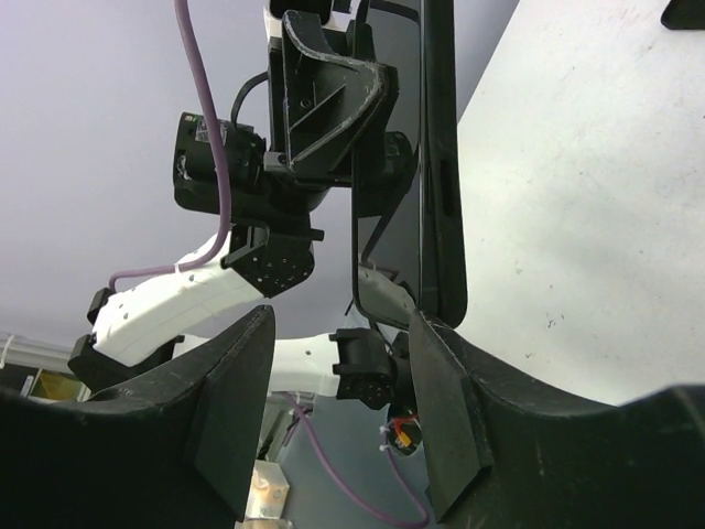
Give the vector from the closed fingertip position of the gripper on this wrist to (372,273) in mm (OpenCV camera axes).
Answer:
(14, -13, 70)

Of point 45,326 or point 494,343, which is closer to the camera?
point 494,343

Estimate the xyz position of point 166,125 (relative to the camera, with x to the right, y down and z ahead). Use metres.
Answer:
(-0.273, -0.205, 0.641)

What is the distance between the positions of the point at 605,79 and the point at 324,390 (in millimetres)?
494

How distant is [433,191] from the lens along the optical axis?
152mm

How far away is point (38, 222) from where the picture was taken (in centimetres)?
64.2

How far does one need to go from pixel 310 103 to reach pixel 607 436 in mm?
233

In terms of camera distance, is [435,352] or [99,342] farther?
[99,342]

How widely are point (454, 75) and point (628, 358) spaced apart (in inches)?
13.66

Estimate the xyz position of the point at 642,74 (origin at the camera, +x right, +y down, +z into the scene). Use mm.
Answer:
(311, -200, 455)

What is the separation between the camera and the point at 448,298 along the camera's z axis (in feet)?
0.490

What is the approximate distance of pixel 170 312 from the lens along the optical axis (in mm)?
415

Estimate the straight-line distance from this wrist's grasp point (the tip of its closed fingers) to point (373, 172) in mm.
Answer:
86

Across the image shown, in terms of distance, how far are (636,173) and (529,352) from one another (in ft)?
0.697

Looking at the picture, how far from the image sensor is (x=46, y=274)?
26.60 inches

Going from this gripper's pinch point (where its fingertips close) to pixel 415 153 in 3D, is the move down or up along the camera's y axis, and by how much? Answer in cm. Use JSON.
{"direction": "up", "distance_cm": 6.0}

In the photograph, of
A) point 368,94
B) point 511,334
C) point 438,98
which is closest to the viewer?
point 438,98

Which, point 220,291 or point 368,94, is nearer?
point 368,94

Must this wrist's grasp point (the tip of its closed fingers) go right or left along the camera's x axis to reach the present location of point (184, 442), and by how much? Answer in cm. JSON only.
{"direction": "left", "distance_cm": 2.3}

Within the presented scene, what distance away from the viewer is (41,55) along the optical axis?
0.566 m

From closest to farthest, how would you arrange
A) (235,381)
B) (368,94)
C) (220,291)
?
(235,381), (368,94), (220,291)

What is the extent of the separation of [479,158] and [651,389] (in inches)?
15.91

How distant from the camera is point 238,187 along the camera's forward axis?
1.076 feet

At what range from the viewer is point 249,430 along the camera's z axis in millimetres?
111

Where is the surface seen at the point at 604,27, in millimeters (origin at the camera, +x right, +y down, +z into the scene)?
(309, -287, 521)

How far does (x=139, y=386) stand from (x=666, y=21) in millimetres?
581

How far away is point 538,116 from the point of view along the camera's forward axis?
1.886 ft
